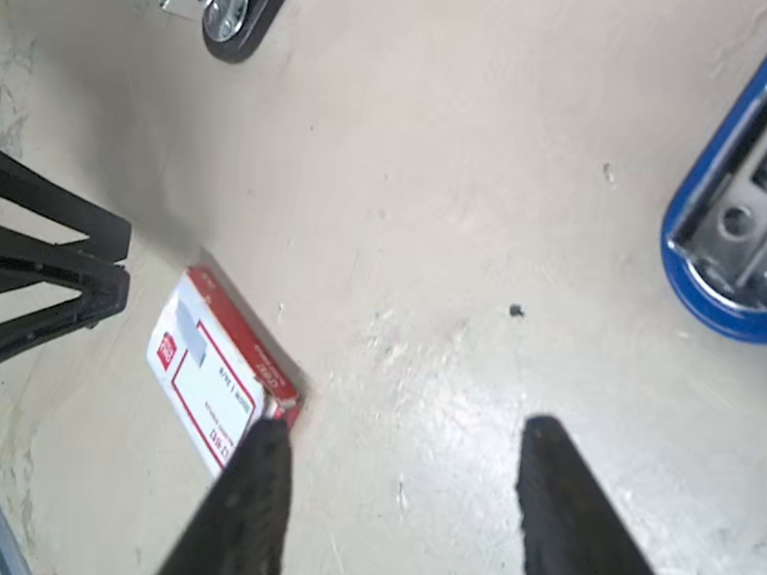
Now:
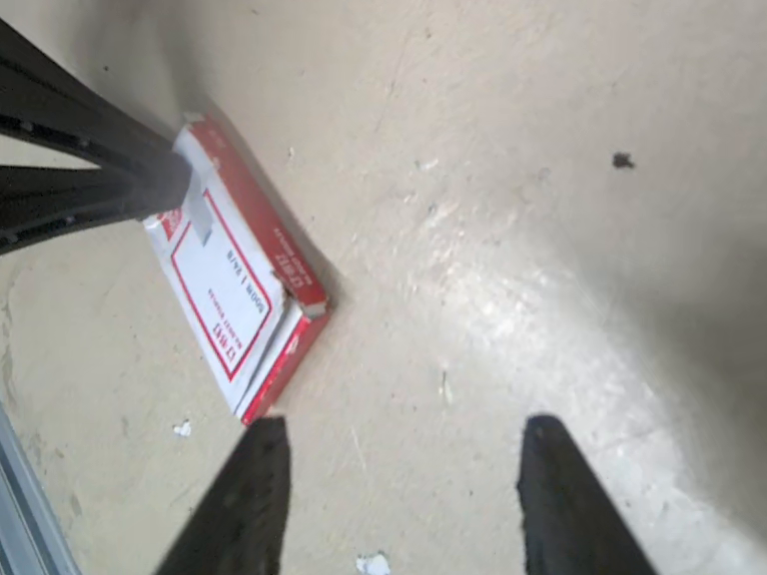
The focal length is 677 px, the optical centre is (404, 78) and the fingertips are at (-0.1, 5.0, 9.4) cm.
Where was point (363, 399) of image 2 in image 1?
[340, 510]
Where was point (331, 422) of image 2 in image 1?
[316, 532]
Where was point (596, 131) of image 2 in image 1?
[498, 289]
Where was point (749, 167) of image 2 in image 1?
[594, 315]
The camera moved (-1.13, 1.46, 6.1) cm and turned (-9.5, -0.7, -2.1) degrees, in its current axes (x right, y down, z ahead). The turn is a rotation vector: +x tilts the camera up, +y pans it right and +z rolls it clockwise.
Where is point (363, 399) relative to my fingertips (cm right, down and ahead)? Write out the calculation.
Same point in image 1: (340, 510)
Lens distortion: small, but non-square pixels can throw off triangulation
Estimated depth ~ 16.9 cm
Right of the camera ~ -1.0 cm
Down from the camera ~ 7.5 cm
From the fingertips = (right, down, depth) - fingertips = (-1.0, 7.5, 16.9) - (-0.1, 5.0, 9.4) = (-0.9, 2.5, 7.5) cm
Between the fingers? no
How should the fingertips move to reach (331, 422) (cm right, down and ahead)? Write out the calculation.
Same point in image 1: (316, 532)
Lens distortion: small, but non-square pixels can throw off triangulation
Estimated depth ~ 17.5 cm
Right of the camera ~ -1.9 cm
Down from the camera ~ 8.3 cm
From the fingertips = (right, down, depth) - fingertips = (-1.9, 8.3, 17.5) - (-0.1, 5.0, 9.4) = (-1.8, 3.3, 8.1) cm
Between the fingers? no
